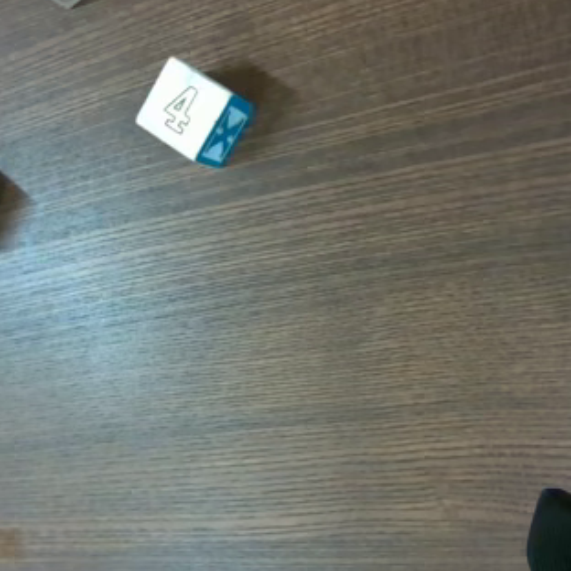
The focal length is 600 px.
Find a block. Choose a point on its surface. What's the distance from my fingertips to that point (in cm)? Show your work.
Where the fingertips would meet: at (242, 516), depth ≈ 9.5 cm
Block: at (194, 114), depth ≈ 22.8 cm
Forward = object depth − fingertip depth = 22.8 − 9.5 = 13.3 cm
Right of the fingertips ≈ -1.8 cm
Down from the fingertips ≈ -10.6 cm
Total distance = √(forward² + right² + down²) = √(13.3² + (-1.8)² + (-10.6)²) = 17.1 cm
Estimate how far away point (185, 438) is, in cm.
27.5
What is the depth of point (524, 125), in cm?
22.2
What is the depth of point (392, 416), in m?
0.245
